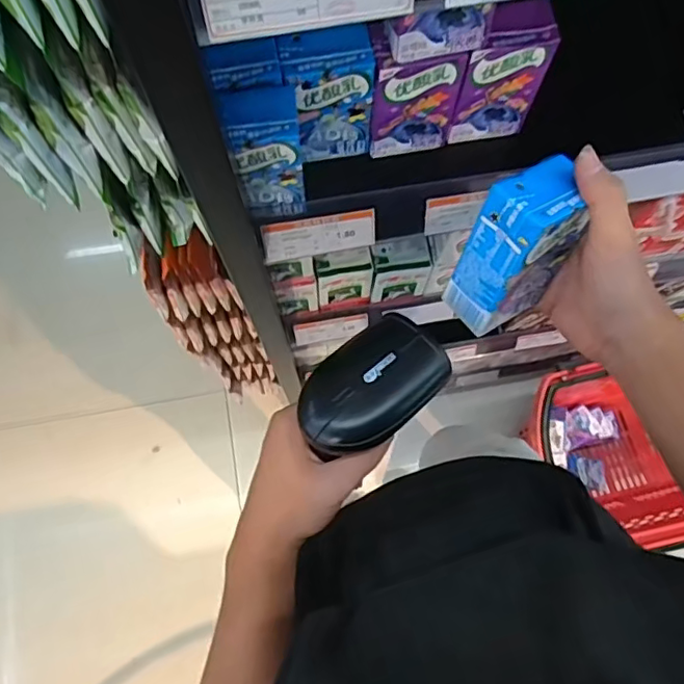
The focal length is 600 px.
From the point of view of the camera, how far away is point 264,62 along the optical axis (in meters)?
0.406

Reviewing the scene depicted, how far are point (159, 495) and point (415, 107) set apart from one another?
3.932 ft

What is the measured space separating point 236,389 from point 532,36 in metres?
0.775

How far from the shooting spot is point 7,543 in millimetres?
1529

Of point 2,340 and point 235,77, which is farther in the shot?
point 2,340

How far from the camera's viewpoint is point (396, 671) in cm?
26.4

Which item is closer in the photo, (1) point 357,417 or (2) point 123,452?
(1) point 357,417

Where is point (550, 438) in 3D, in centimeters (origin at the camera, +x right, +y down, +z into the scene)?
(38.4, 17.7, 109.6)

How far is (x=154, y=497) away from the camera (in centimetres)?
140.5

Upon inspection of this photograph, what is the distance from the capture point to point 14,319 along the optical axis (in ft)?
5.003

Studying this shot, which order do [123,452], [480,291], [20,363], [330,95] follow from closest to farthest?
[480,291], [330,95], [123,452], [20,363]

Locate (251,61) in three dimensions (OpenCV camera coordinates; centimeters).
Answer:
(-6.2, -19.1, 40.5)

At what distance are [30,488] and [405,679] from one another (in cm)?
155.9

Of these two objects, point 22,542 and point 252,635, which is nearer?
point 252,635

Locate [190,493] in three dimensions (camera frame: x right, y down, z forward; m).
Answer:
(-0.356, 0.356, 1.402)

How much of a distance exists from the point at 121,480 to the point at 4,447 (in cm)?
39.7

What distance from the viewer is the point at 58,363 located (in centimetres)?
158.3

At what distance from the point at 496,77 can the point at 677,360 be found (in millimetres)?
241

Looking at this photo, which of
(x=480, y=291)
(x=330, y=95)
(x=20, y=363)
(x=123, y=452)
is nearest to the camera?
(x=480, y=291)

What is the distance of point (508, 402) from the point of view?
140.3 centimetres

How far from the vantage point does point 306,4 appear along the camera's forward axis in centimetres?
26.4

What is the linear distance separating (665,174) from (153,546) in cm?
129.9

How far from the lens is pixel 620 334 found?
362 millimetres
